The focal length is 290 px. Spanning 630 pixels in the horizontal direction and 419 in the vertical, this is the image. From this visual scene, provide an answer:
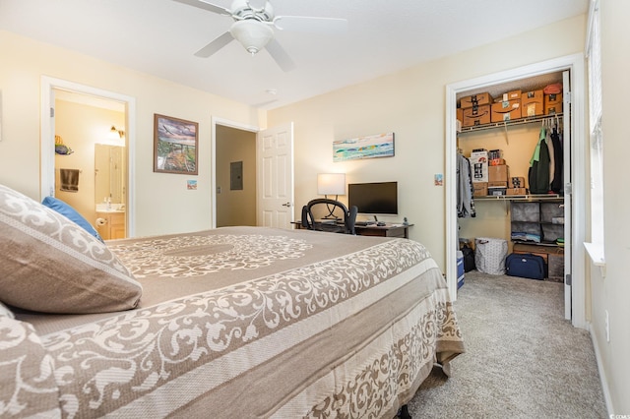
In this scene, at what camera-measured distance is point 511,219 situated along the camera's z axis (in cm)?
432

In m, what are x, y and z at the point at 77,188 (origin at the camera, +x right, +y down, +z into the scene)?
(-3.49, -0.31, 4.32)

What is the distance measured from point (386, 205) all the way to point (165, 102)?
303cm

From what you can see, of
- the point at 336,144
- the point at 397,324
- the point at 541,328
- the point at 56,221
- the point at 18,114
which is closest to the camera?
the point at 56,221

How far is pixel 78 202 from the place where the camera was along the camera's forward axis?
433 cm

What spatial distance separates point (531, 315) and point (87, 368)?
317 centimetres

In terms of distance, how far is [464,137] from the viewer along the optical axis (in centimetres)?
472

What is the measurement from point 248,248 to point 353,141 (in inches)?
109

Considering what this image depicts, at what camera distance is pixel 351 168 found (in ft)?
12.8

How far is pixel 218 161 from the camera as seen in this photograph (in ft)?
20.5

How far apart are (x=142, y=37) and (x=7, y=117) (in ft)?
4.67

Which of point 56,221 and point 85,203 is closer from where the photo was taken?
point 56,221

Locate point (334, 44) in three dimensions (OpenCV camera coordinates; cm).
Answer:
(19, -161, 287)

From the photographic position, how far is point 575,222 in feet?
7.78

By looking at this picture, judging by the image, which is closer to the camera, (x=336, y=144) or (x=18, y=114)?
(x=18, y=114)

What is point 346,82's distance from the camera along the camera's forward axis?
3787 mm

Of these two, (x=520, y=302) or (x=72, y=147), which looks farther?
(x=72, y=147)

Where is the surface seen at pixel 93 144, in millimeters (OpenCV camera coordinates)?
(-3406, -1004, 4516)

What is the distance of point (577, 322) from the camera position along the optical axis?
2342 millimetres

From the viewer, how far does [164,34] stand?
8.81 feet

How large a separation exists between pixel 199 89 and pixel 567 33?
3.99 meters

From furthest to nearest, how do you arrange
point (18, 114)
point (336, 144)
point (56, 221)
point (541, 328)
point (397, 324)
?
point (336, 144) > point (18, 114) > point (541, 328) > point (397, 324) > point (56, 221)

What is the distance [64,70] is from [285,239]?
3.10m
